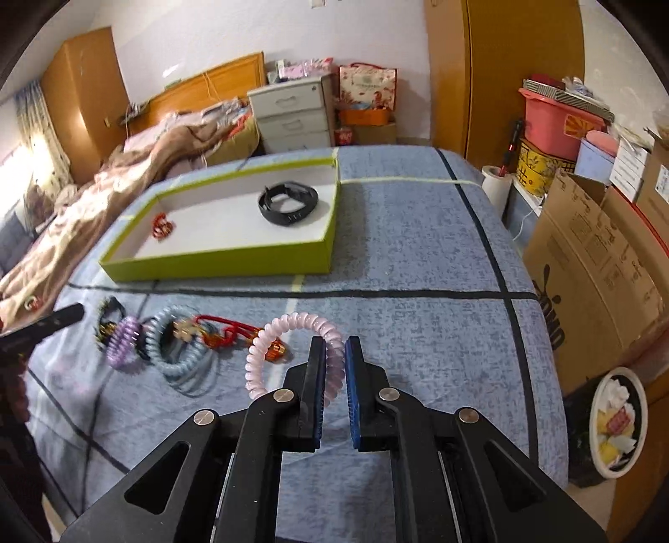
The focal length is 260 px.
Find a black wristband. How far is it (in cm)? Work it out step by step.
Position in the image: (296, 191)
Edges: (260, 211), (317, 195)
Size in the image = √((317 − 260)² + (211 − 195)²) = 59 px
Physical size ≈ 5.9 cm
Distance from the camera = focal length × physical size / size in the image = 260 × 5.9 / 59 = 26.0 cm
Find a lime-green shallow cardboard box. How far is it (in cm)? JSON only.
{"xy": [221, 234], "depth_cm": 25.0}
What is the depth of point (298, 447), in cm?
6.3
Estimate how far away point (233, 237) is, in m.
0.243
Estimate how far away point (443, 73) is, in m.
0.846
